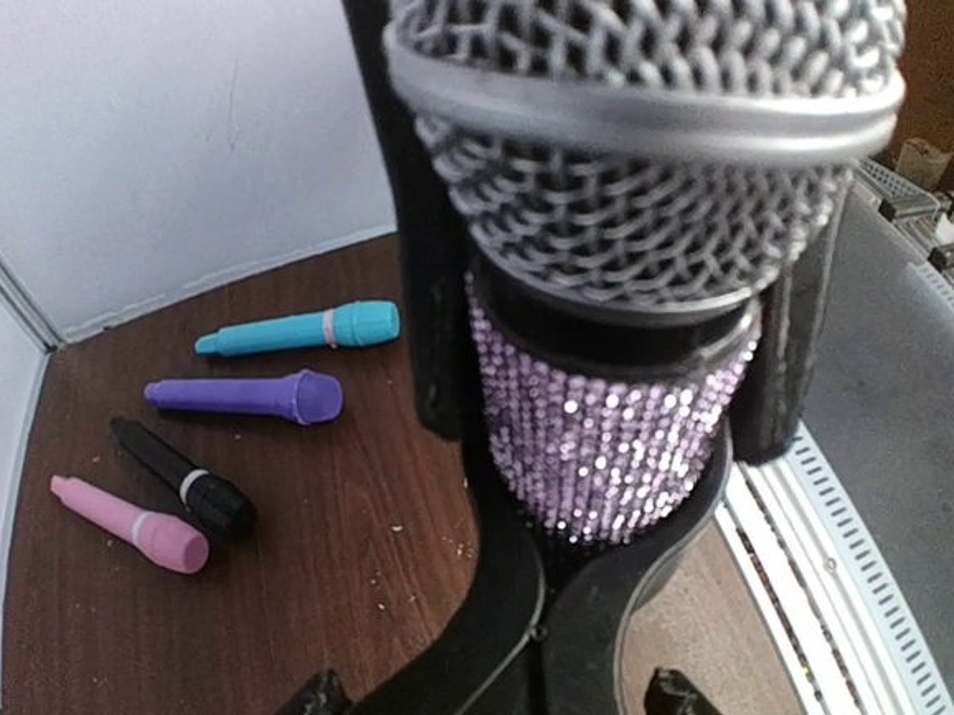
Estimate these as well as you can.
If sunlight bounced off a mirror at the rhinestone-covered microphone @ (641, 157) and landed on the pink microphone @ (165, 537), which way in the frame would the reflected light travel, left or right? Left.
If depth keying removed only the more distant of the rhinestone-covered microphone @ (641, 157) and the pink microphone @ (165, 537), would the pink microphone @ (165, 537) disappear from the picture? Yes.
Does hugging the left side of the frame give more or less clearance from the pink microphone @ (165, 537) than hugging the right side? Less.
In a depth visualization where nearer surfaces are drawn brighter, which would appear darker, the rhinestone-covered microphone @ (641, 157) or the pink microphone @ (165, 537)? The pink microphone.
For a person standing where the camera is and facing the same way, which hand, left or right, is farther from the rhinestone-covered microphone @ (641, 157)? Left.
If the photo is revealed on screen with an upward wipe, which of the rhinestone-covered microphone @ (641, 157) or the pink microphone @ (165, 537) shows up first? The pink microphone.
